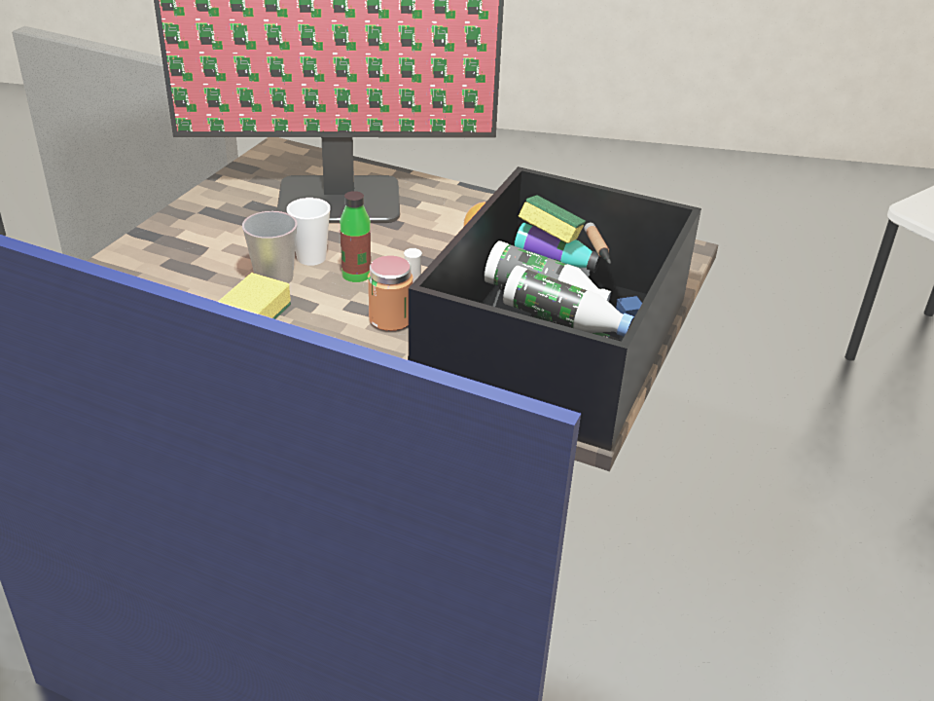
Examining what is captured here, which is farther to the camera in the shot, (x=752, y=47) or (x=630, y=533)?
(x=752, y=47)

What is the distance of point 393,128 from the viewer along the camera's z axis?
5.932ft

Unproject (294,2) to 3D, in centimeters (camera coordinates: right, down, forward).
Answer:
(-28.0, -56.3, 166.5)

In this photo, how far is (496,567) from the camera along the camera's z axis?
117.9cm

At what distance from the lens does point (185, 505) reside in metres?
1.378

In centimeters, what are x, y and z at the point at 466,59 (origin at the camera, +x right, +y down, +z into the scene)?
(-0.1, -49.3, 174.5)

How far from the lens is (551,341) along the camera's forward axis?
1.306 meters

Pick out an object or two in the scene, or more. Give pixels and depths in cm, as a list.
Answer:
- sponge (552, 219): 153.7 cm
- cup (310, 230): 166.0 cm

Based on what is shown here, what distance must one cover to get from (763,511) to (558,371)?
119.5 cm

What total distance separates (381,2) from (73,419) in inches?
32.34

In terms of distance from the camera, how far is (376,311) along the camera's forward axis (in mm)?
1547

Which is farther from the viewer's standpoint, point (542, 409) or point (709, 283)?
point (709, 283)

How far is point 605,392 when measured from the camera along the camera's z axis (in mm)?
1316

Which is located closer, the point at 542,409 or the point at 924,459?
the point at 542,409

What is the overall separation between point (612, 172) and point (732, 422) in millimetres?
1365

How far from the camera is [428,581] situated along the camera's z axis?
124.6cm

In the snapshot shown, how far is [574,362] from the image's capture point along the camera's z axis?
131.0 cm

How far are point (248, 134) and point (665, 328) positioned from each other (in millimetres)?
801
